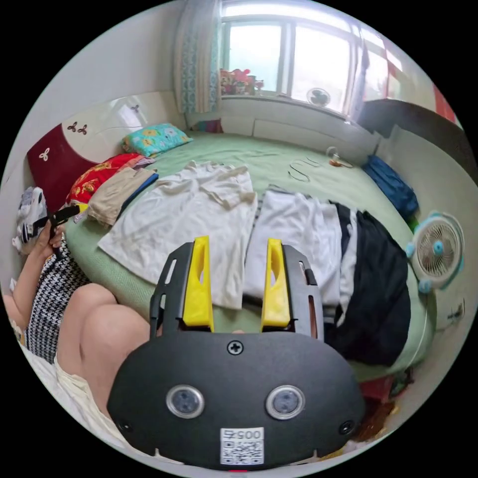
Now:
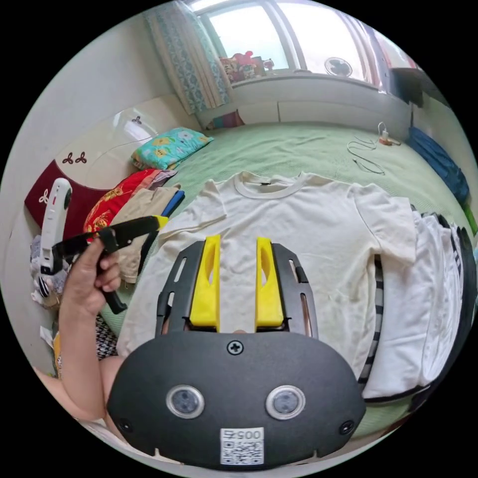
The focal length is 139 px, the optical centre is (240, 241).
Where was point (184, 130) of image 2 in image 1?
[171, 127]
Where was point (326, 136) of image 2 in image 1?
[281, 153]
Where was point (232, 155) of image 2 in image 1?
[200, 156]
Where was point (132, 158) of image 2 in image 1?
[122, 141]
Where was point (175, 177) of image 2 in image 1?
[154, 164]
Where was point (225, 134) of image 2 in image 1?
[203, 138]
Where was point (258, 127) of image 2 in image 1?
[231, 137]
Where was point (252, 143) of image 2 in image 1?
[219, 150]
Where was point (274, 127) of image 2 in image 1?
[243, 140]
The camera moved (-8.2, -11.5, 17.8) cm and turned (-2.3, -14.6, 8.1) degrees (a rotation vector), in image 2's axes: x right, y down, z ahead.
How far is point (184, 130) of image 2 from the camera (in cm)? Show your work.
In image 1: (171, 127)
Lens distortion: too large to triangulate
Depth ~ 76.5 cm
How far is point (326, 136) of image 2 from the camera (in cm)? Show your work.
In image 1: (281, 153)
Lens distortion: too large to triangulate
Depth ~ 54.6 cm
